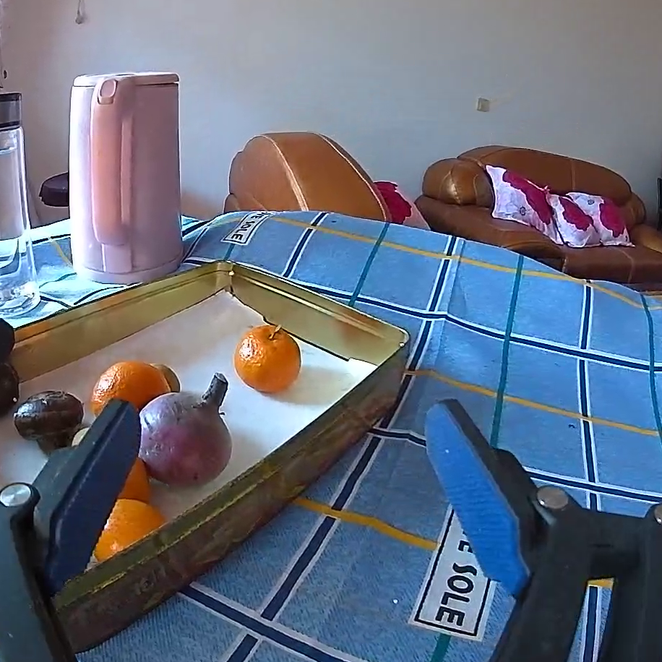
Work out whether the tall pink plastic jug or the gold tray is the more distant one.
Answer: The tall pink plastic jug is further away.
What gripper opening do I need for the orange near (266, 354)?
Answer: 46 millimetres or so.
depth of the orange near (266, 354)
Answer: Maybe 293 millimetres.
